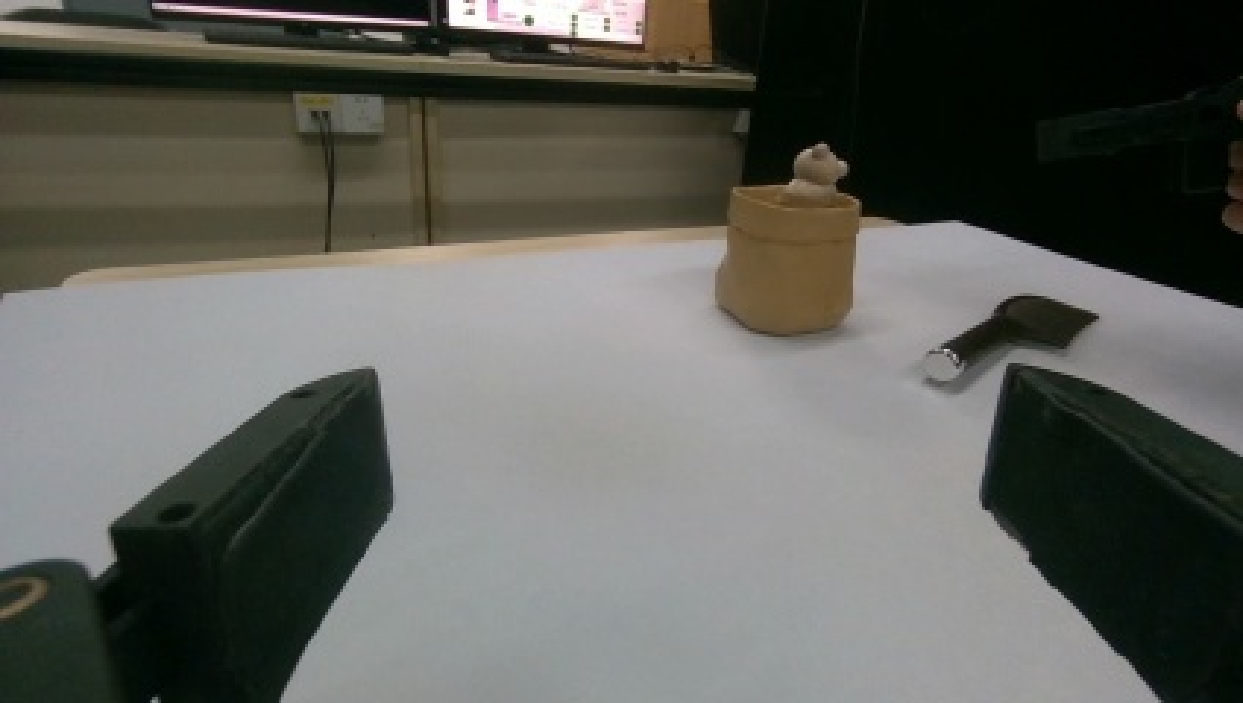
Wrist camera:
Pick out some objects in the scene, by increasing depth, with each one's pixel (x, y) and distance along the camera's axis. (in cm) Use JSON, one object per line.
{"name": "brown paper bag", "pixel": [784, 268], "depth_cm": 36.2}
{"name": "small beige plush toy", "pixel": [816, 171], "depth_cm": 38.7}
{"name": "white power outlet", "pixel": [344, 112], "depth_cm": 130.4}

